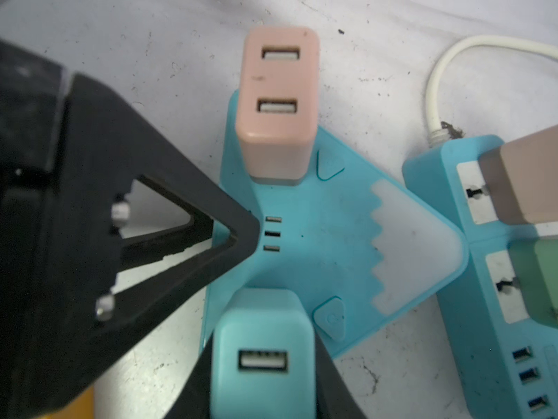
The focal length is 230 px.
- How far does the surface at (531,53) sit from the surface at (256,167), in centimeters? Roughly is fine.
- 29 centimeters.
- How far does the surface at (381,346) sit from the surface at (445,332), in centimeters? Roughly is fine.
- 5 centimeters.
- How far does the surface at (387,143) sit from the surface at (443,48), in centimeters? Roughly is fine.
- 10 centimeters.
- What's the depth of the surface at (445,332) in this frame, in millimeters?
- 161 millimeters.
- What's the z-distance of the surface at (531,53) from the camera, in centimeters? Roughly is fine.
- 22 centimeters.
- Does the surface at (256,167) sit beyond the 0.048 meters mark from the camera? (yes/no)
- Yes.
